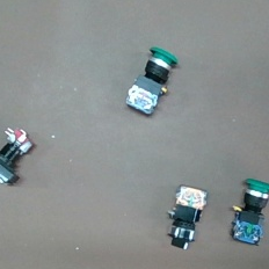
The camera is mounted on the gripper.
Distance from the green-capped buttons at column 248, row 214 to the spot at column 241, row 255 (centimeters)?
About 6.1 centimeters.
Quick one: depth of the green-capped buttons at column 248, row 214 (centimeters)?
About 54.0 centimeters.
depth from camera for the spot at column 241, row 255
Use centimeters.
About 55.9 centimeters.
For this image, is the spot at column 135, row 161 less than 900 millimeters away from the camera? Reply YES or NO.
YES.
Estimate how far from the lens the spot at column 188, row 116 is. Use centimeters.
About 57.4 centimeters.
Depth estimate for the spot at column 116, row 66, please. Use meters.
About 0.581 meters.
